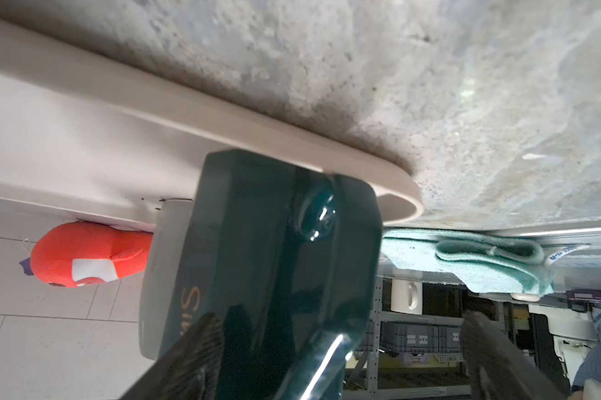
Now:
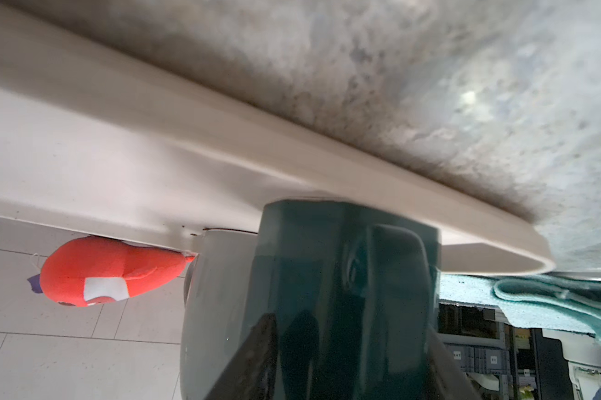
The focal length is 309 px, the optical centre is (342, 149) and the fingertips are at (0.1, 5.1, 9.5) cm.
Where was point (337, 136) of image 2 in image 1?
[184, 81]
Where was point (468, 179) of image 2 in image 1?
[319, 121]
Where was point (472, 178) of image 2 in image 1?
[321, 121]
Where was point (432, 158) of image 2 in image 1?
[274, 101]
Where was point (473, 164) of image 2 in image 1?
[309, 105]
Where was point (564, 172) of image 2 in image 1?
[381, 108]
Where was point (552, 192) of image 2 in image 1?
[394, 132]
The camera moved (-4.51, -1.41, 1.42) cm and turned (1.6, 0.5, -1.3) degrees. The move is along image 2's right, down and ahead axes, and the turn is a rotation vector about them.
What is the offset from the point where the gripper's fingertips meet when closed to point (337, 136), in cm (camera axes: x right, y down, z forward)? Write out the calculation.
Match in image 1: (184, 81)
Lens distortion: small
Without the rotation = (184, 81) rotated by (-1.6, -0.5, 1.3) degrees = (183, 86)
Disparity in x = 183 - 337 = -154 px
Pixels from centre = 183 - 342 = -159 px
Depth = (focal length × move right - pixels from centre × move ahead) / disparity = (309 × (-4.51) - (-159) × 1.42) / (-154) = (-1393.59 - (-225.78)) / (-154) = -1167.81 / (-154) = 7.6 cm
Right of the camera = (x - centre x) × depth / focal length = (337 - 342) × 7.6 / 309 = -0.1 cm
Down from the camera = (y - centre y) × depth / focal length = (136 - 149) × 7.6 / 309 = -0.3 cm
Offset = (right, down, depth) - fingertips = (-0.1, -0.3, 7.6) - (0.1, 5.1, 9.5) = (-0.2, -5.4, -1.9) cm
Would the fingertips close on that exact spot? no
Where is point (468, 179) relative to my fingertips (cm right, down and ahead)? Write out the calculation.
Match in image 1: (319, 121)
Lens distortion: small
Without the rotation = (319, 121) rotated by (-1.6, -0.5, 1.3) degrees = (317, 129)
Disparity in x = 317 - 468 = -151 px
Pixels from centre = 317 - 342 = -25 px
Depth = (focal length × move right - pixels from centre × move ahead) / disparity = (309 × (-4.51) - (-25) × 1.42) / (-151) = (-1393.59 - (-35.5)) / (-151) = -1358.09 / (-151) = 9.0 cm
Right of the camera = (x - centre x) × depth / focal length = (468 - 342) × 9.0 / 309 = 3.7 cm
Down from the camera = (y - centre y) × depth / focal length = (179 - 149) × 9.0 / 309 = 0.9 cm
Offset = (right, down, depth) - fingertips = (3.7, 0.9, 9.0) - (0.1, 5.1, 9.5) = (3.6, -4.2, -0.5) cm
Would the fingertips close on that exact spot? no
